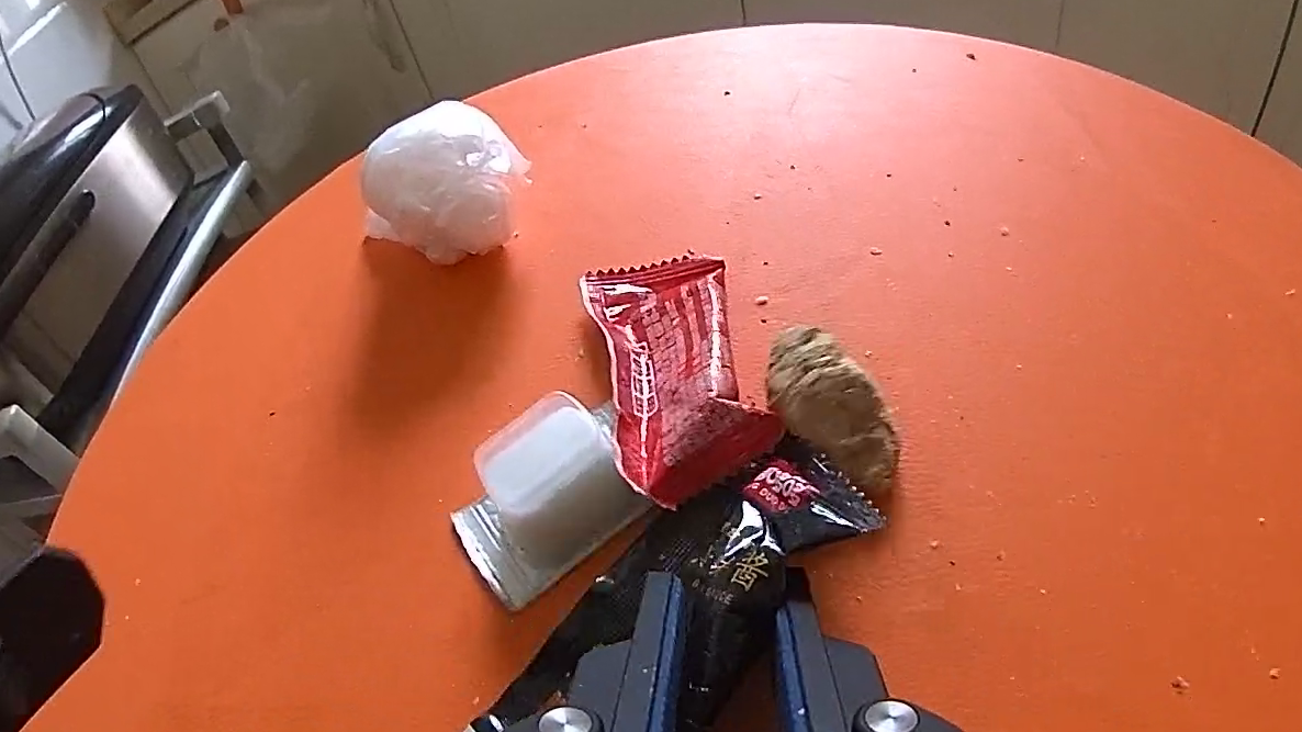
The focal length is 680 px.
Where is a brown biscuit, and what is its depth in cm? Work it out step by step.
Position in the image: (833, 404)
Edge pixels: (770, 344), (896, 475)
Size in pixels = sqrt((896 - 770)^2 + (475 - 344)^2) = 182 px
Real size ≈ 4.0 cm
Distance = focal length * real size / size in pixels = 680 * 4.0 / 182 = 14.9 cm
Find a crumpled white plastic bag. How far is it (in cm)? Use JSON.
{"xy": [444, 184], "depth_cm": 17.2}
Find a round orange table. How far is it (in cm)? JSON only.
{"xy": [1174, 409], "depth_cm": 14.3}
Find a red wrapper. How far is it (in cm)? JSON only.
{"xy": [674, 376], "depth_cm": 15.5}
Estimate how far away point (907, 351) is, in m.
0.163
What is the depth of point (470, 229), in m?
0.182
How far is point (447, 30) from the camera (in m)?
0.701
